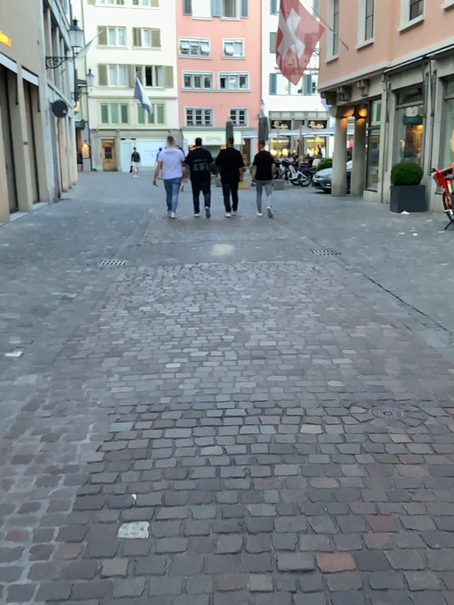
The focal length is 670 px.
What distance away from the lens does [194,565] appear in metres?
2.14

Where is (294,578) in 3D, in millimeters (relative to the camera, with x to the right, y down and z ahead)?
(207, 844, 2062)

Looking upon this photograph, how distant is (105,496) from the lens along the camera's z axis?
262cm

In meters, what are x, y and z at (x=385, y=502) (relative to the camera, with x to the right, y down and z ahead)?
(0.59, 0.75, 2.52)

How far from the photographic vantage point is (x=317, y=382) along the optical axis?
3912 millimetres

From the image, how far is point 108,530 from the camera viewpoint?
7.76ft

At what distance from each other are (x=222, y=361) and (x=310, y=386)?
0.72 metres

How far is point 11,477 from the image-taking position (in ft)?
9.21

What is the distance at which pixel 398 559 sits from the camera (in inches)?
85.1

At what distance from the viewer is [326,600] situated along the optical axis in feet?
6.43

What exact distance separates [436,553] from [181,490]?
0.98 meters

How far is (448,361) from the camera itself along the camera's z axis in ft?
14.1

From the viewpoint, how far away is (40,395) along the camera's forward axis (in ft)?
12.5

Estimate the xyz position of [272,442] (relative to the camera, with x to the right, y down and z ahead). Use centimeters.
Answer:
(21, 64, 308)
